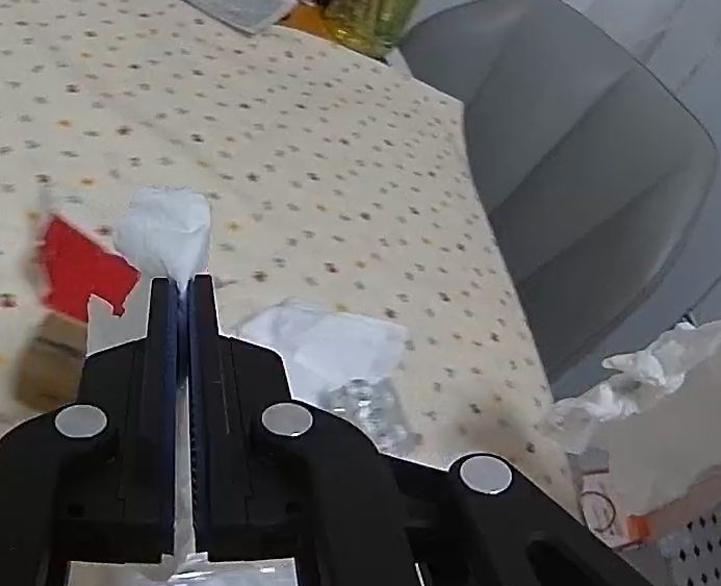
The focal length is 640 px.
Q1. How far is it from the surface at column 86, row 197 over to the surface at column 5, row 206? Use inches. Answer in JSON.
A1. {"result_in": 1.9}

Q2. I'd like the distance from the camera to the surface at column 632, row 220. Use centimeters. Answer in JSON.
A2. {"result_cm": 71.0}

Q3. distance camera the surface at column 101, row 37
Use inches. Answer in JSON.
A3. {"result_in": 16.5}

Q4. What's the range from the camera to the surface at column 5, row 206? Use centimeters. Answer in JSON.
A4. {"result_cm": 27.9}

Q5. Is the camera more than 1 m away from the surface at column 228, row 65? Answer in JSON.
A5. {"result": false}

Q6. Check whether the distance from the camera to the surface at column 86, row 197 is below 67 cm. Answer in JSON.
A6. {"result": true}

